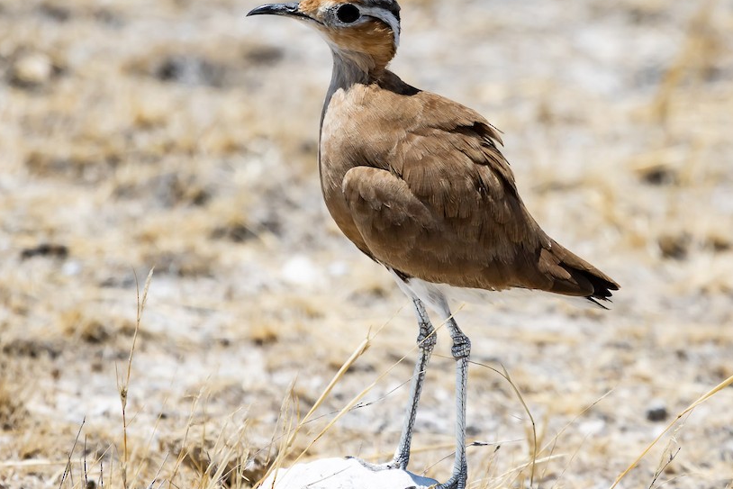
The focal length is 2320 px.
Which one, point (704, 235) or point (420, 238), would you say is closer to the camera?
point (420, 238)

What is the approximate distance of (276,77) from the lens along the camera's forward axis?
17.3 meters

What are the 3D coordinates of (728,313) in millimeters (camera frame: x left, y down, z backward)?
(-2100, 402, -13436)

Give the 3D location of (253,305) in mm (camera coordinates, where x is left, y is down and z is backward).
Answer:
(616, 334, -12653)

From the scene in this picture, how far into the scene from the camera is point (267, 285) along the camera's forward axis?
13.2 meters

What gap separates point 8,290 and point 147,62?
5.02 metres

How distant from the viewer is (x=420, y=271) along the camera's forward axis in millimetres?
7913

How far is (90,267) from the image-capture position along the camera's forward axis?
12.8 m

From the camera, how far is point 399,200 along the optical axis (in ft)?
25.2

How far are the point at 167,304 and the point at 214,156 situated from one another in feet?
8.94

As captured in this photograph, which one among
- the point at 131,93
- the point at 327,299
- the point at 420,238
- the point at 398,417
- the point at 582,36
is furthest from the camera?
the point at 582,36

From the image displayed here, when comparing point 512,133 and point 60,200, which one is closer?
point 60,200

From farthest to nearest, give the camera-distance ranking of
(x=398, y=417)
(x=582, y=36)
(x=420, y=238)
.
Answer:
1. (x=582, y=36)
2. (x=398, y=417)
3. (x=420, y=238)

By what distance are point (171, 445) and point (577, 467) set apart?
6.15 ft

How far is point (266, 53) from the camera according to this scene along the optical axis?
1770 centimetres

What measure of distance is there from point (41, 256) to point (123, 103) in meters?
2.80

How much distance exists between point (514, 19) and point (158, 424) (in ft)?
32.5

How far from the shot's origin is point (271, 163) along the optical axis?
15.1 meters

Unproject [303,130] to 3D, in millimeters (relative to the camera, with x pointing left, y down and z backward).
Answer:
(430, -774, -15722)

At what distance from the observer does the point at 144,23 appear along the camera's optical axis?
17946 millimetres

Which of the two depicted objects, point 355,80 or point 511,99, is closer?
point 355,80

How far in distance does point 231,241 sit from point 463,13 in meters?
6.13

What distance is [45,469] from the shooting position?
9.12 m
